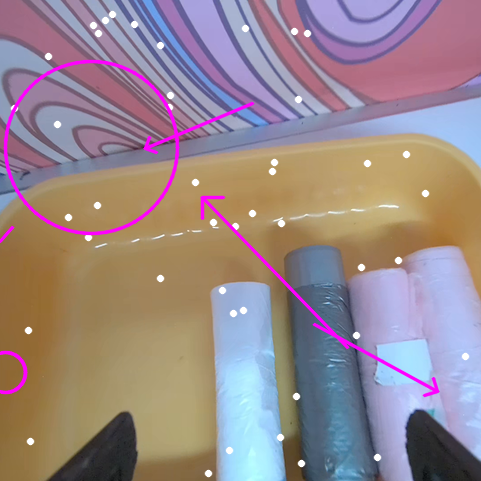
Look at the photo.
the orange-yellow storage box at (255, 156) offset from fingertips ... 0.9 cm to the left, 5.4 cm up and 16.6 cm forward
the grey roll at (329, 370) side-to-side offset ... 4.2 cm to the right
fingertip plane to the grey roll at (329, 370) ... 8.7 cm
